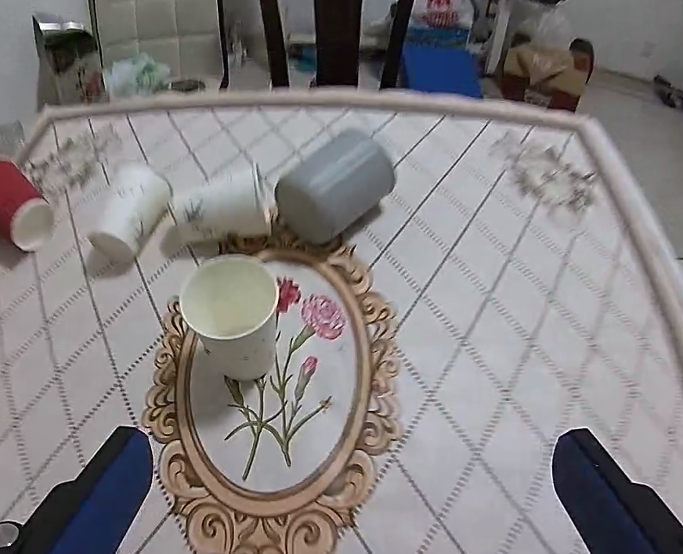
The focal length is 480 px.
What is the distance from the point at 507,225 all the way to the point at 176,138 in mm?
454

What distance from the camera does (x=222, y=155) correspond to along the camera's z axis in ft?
1.983

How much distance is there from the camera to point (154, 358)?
420 millimetres

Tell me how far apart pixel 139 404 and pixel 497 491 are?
315 mm

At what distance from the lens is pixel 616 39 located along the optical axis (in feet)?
7.321

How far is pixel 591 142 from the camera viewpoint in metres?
0.665

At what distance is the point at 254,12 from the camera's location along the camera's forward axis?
2147mm

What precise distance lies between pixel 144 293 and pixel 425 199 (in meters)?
0.334

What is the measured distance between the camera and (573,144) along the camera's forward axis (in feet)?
2.167

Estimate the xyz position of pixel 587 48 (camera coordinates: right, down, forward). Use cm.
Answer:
(128.5, -122.2, 209.4)

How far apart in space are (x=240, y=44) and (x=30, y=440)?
236.9 centimetres

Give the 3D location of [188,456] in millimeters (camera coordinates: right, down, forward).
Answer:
(-127, 147, 363)

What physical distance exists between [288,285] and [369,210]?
0.139 m

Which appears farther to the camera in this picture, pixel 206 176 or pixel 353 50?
pixel 353 50

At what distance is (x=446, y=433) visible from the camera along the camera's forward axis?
0.384 meters

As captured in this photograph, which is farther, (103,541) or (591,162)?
(591,162)

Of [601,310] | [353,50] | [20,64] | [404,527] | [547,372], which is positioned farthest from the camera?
[353,50]

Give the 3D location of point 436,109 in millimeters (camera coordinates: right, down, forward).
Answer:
(142, -254, 686)

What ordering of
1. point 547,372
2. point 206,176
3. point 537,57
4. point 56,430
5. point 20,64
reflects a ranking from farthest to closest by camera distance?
point 537,57
point 20,64
point 206,176
point 547,372
point 56,430

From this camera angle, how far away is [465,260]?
504 millimetres

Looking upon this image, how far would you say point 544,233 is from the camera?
1.758ft

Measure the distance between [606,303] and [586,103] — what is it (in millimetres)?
2265

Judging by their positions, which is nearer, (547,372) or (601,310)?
(547,372)
